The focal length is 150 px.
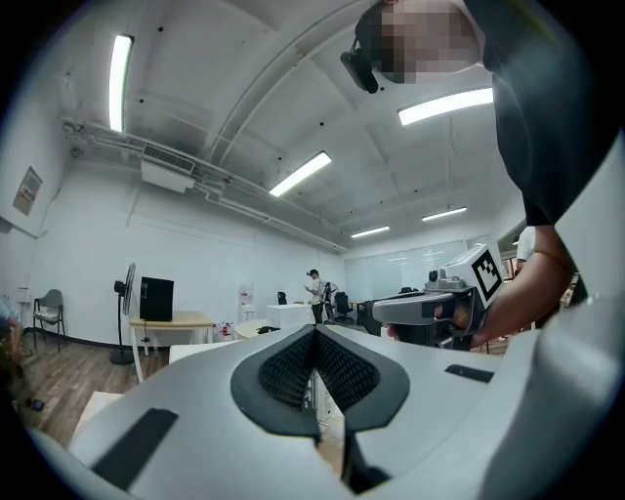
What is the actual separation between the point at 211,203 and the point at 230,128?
62.34 inches

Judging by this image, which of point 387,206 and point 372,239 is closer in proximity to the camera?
point 387,206

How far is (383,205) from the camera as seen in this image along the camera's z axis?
13.769 ft

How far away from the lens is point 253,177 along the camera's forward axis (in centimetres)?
306.5

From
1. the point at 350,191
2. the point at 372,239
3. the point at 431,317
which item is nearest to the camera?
the point at 431,317

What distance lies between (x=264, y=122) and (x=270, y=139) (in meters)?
0.338

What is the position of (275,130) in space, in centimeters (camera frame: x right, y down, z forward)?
(-60.2, -199.2, 200.7)

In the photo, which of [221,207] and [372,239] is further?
[372,239]

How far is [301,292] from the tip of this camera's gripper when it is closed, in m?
4.100

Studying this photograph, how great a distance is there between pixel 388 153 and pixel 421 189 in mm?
1861

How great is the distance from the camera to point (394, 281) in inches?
173.19

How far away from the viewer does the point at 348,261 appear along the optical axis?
5.705 metres

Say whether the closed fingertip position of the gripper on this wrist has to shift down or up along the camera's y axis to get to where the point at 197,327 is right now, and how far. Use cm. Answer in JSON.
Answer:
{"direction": "down", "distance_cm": 89.4}

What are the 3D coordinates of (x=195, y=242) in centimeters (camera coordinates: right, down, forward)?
(-222.5, -15.6, 239.7)

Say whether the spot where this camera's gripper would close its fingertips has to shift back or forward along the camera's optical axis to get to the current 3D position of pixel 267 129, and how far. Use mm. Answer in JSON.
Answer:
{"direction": "forward", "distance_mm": 1859}

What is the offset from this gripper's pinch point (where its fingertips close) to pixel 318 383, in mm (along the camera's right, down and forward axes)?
(10, 326, 229)

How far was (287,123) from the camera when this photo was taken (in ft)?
6.266

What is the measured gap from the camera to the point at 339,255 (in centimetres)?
581.1

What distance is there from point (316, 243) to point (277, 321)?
3651 millimetres

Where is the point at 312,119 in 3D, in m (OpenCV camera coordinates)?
(-0.006, -2.052, 1.861)

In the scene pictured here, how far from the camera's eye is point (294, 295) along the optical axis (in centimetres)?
385.4

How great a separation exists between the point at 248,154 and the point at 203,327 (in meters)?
2.984

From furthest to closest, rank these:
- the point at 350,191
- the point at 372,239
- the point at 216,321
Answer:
the point at 372,239
the point at 350,191
the point at 216,321

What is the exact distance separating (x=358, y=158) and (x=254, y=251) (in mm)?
3038

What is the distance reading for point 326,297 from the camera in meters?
3.042

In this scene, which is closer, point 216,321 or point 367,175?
point 216,321

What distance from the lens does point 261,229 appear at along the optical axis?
3.513 m
